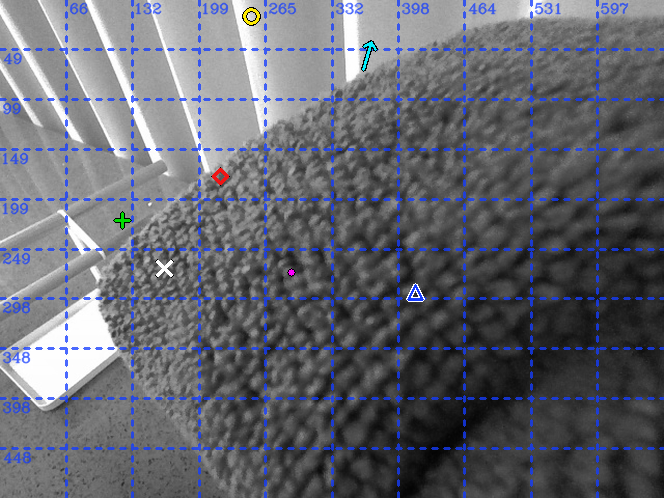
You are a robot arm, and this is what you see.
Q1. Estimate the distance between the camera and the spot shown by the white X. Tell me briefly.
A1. I'd say 8.2 cm.

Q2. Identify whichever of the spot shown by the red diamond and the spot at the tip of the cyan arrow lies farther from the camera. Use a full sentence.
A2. The spot at the tip of the cyan arrow is the more distant one.

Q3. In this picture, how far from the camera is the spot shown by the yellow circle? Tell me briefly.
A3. Around 43.4 cm.

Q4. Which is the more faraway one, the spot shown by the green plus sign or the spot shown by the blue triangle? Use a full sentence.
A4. The spot shown by the green plus sign is more distant.

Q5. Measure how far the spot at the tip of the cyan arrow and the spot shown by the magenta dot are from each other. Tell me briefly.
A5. About 36.9 cm.

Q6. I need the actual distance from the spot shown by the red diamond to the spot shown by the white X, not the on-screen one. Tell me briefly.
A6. It comes to 2.2 cm.

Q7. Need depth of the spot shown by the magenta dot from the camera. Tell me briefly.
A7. That's 6.5 cm.

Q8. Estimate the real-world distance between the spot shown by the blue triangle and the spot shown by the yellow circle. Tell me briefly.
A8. 46.8 cm or so.

